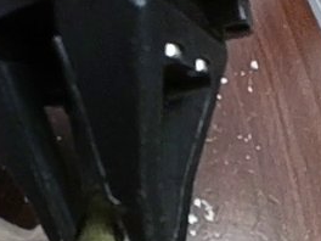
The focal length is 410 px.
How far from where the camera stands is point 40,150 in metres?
0.099

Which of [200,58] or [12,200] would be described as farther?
[12,200]

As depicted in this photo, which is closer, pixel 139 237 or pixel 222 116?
pixel 139 237

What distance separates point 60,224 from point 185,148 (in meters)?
0.041

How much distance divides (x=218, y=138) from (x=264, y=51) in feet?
0.301

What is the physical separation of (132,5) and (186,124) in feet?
0.166

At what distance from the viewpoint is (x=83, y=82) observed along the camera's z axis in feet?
0.271

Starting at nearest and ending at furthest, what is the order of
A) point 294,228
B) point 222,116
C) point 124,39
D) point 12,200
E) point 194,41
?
point 124,39 → point 194,41 → point 12,200 → point 294,228 → point 222,116

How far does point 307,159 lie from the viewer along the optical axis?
191 mm

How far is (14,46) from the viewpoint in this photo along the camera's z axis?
3.91 inches

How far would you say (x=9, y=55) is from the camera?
9.6 centimetres

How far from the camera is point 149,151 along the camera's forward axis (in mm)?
85

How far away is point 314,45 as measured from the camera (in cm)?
27.7

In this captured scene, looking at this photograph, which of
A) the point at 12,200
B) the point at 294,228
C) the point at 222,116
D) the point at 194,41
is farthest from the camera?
the point at 222,116

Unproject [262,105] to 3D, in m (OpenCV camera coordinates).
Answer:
(0.053, -0.009, 0.212)

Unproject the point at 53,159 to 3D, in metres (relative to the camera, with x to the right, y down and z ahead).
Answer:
(-0.028, 0.010, 0.103)

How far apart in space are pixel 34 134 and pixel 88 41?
3.2cm

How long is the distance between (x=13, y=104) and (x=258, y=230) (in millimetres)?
108

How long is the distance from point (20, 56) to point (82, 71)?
2.8cm

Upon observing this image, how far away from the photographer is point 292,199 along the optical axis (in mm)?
172

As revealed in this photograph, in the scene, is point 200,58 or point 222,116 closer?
point 200,58

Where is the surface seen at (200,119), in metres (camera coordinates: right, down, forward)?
(0.011, 0.000, 0.118)

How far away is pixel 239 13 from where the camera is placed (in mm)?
117
